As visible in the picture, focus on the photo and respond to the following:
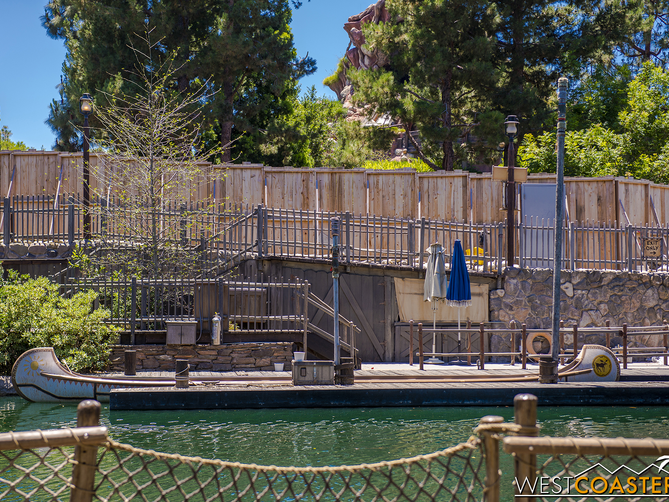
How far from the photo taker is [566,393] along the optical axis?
1146cm

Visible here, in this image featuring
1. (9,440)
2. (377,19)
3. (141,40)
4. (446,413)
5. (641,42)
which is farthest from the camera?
(377,19)

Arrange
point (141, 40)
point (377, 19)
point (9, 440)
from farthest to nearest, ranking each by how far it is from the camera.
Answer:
1. point (377, 19)
2. point (141, 40)
3. point (9, 440)

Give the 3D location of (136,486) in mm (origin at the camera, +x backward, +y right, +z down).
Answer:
(-3293, -1004, 1189)

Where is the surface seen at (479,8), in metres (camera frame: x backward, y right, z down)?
(-24.19, 5.34, -8.93)

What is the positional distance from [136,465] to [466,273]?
9.16 m

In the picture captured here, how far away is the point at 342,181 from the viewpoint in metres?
20.2

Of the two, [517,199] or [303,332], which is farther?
[517,199]

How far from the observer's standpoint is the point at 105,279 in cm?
1480

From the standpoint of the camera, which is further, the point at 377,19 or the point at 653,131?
the point at 377,19

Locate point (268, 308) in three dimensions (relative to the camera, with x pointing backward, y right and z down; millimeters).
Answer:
(-14435, -1454, 1267)

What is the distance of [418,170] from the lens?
27122 millimetres

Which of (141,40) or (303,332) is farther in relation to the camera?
(141,40)

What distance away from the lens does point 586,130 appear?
26.3 m

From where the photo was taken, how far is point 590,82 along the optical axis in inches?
1093

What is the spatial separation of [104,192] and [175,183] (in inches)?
135

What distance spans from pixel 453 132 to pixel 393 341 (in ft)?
33.5

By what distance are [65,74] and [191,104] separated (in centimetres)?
1220

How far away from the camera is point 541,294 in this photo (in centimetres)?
1675

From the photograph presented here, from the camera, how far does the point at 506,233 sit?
17879mm

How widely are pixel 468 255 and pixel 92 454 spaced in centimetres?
1507

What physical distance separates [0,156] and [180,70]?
6955 mm

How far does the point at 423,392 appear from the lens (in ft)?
36.9
